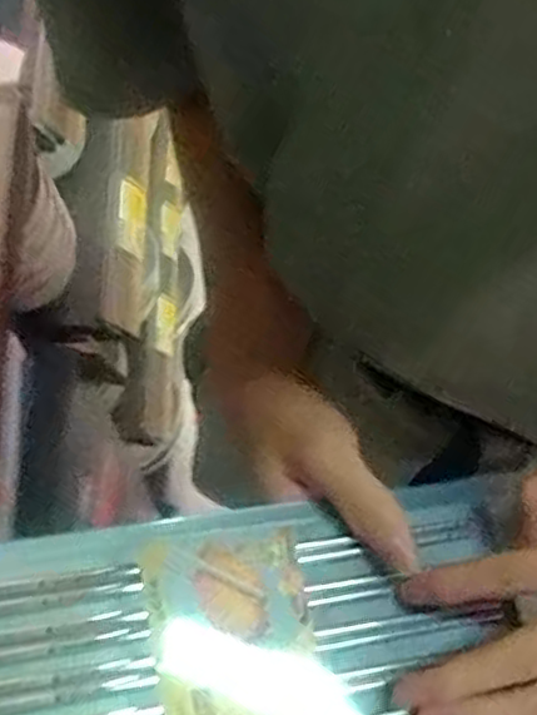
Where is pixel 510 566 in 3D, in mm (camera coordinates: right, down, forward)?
(94, 82, 315)

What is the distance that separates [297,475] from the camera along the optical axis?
0.351 m

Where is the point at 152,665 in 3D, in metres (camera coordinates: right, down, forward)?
(-0.044, 0.117, 0.296)

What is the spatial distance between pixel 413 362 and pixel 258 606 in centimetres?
12.8

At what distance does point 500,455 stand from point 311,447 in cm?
14.4

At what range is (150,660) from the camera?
297 mm

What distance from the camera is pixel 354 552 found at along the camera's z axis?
33.6 cm

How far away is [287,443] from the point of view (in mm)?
355

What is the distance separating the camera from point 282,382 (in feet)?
1.200

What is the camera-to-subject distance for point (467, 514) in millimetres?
369

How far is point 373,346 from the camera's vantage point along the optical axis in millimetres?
381

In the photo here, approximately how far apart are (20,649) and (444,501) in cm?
19.6

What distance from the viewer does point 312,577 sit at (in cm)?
32.8

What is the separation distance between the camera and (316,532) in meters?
0.338

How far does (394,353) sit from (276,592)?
0.121 m

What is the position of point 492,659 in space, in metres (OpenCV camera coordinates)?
(0.085, 0.116, 0.305)

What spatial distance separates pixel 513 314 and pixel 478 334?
0.77 inches
